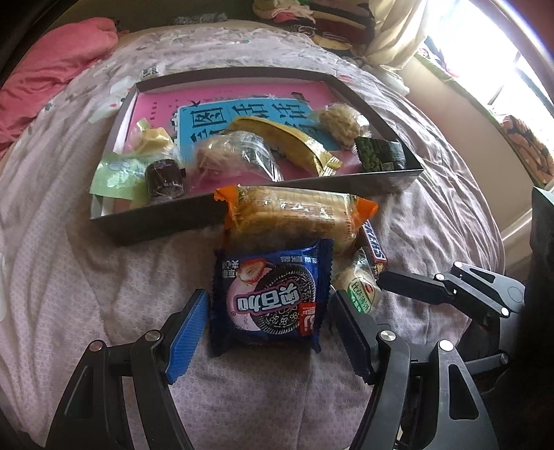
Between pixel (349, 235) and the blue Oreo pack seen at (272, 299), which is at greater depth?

My answer is pixel (349, 235).

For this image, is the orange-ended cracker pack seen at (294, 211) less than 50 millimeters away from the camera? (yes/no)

No

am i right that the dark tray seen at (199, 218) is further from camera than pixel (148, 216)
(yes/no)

Yes

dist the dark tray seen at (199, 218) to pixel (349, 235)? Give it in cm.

My estimate is 9.9 centimeters.

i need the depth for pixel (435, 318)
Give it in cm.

14.4 centimeters.

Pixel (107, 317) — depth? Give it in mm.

It's about 96 millimeters away.

